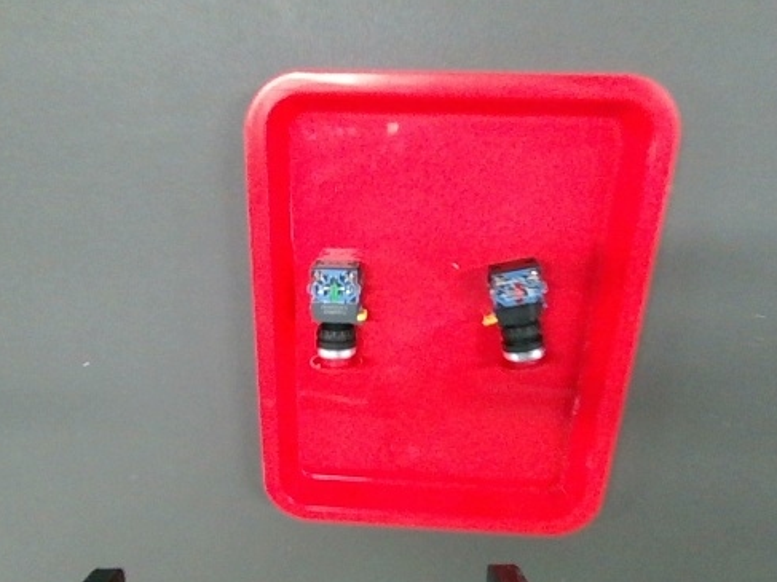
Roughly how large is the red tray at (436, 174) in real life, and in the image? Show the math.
Real size ≈ 33.3 cm
Edges: (456, 529), (462, 74)
Size in pixels = √((462 − 456)² + (529 − 74)²) = 455 px
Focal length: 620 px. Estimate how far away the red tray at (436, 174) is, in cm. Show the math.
Depth = focal length × real size / size in pixels = 620 × 33.3 / 455 = 45.4 cm
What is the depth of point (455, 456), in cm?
50.0
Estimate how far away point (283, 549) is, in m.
0.556
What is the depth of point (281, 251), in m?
0.434
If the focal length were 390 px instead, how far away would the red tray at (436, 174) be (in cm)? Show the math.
Depth = focal length × real size / size in pixels = 390 × 33.3 / 455 = 28.5 cm
